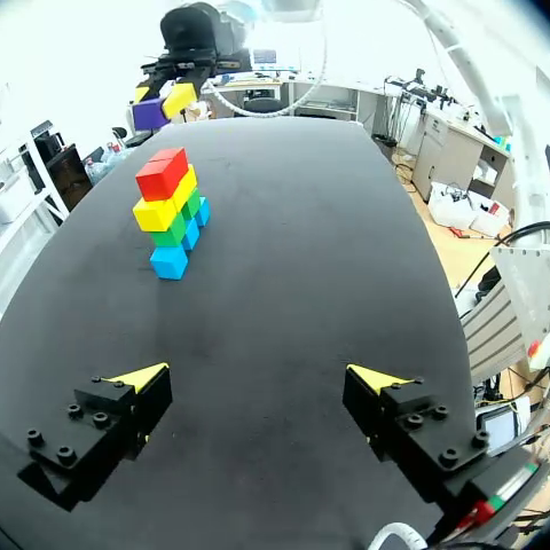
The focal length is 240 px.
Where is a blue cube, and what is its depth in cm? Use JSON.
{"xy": [170, 260], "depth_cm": 24.4}
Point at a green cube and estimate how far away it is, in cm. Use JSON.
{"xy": [170, 237], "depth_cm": 24.2}
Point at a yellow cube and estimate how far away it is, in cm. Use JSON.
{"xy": [155, 217], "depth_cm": 21.4}
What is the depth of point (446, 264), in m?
1.215
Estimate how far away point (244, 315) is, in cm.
23.3
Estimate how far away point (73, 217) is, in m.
0.393
